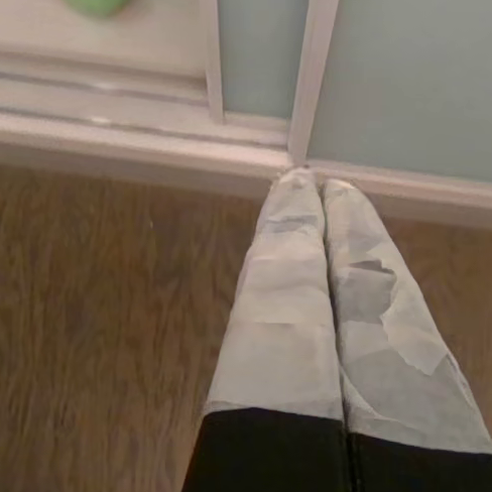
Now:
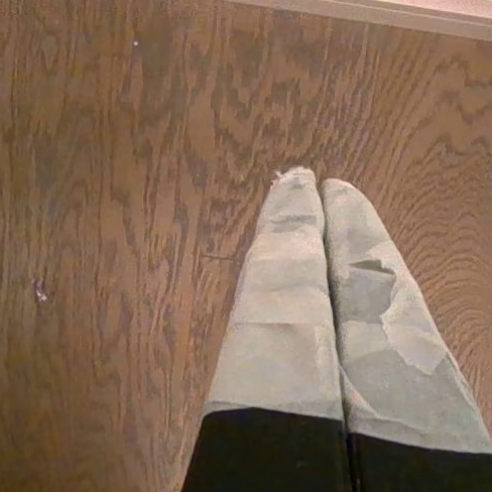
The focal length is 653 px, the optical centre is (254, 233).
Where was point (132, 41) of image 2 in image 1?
[149, 223]
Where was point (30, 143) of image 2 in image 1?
[62, 300]
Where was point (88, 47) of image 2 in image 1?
[114, 227]
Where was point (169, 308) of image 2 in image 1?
[171, 440]
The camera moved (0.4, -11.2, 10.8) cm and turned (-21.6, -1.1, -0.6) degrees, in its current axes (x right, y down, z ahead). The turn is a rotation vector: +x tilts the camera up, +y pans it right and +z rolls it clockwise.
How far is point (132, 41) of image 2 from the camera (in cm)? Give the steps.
Match in image 1: (149, 223)
Lens distortion: small
Corrected for the turn = (149, 223) rotated by (21.6, 1.1, 0.6) degrees = (155, -38)
Disparity in y = -38 - 41 = -79 px
Pixels from centre = -38 - 233 = -271 px
Depth = (focal length * move down - pixels from centre * move ahead) / disparity = (653 * (-11.2) - (-271) * 10.8) / (-79) = (-7313.6 - (-2926.8)) / (-79) = -4386.8 / (-79) = 55.5 cm
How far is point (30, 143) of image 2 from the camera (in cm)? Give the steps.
Match in image 1: (62, 300)
Lens distortion: small
Corrected for the turn = (62, 300) rotated by (21.6, 1.1, 0.6) degrees = (70, 47)
Disparity in y = 47 - 143 = -96 px
Pixels from centre = 47 - 233 = -186 px
Depth = (focal length * move down - pixels from centre * move ahead) / disparity = (653 * (-11.2) - (-186) * 10.8) / (-96) = (-7313.6 - (-2008.8)) / (-96) = -5304.8 / (-96) = 55.3 cm
